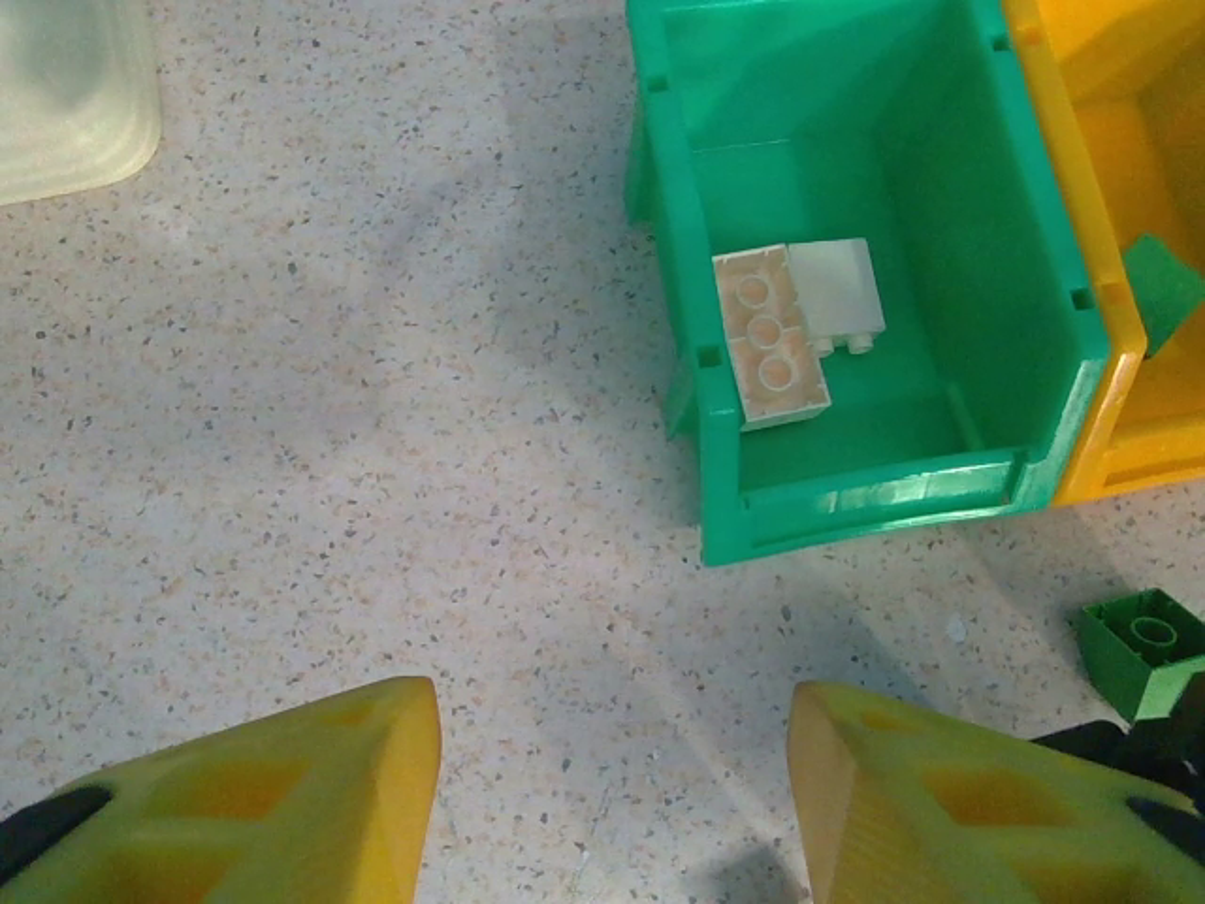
Question: Once the photo is flipped left to right, which side of the frame holds the white lego seen at (831, 272), right or left?
Answer: left

Question: If a tracker's offset is estimated x minus true x (rightward positive), and it put the estimate on the green lego seen at (1140, 641) when the truth was the white lego seen at (831, 272), is the offset negative or positive?
Answer: positive

Question: The green lego seen at (1140, 641) would vanish from the frame earliest under a pan in which direction, right or left?
Answer: left

